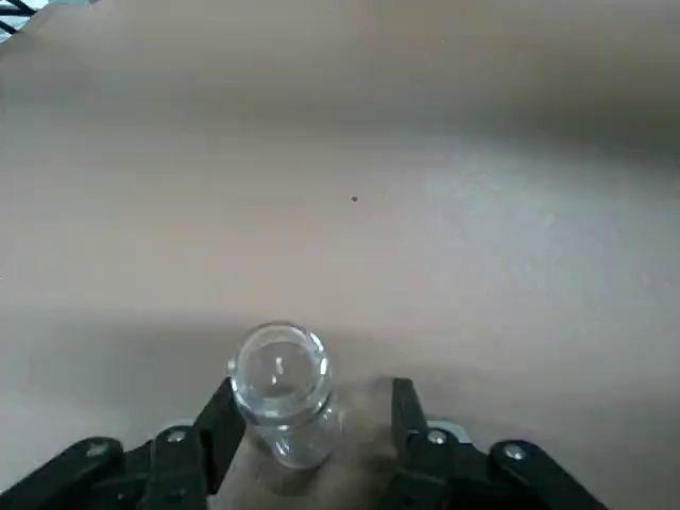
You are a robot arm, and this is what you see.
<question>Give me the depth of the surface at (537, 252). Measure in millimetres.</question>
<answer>~200 millimetres.</answer>
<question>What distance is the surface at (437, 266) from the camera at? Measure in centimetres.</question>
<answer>~19.7 centimetres.</answer>
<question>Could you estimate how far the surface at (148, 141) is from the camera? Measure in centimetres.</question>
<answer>~25.4 centimetres.</answer>
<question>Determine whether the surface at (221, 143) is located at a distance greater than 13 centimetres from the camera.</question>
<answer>Yes.</answer>
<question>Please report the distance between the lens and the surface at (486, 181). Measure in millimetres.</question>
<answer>~227 millimetres.</answer>
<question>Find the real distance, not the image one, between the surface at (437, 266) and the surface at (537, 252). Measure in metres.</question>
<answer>~0.050 metres.</answer>
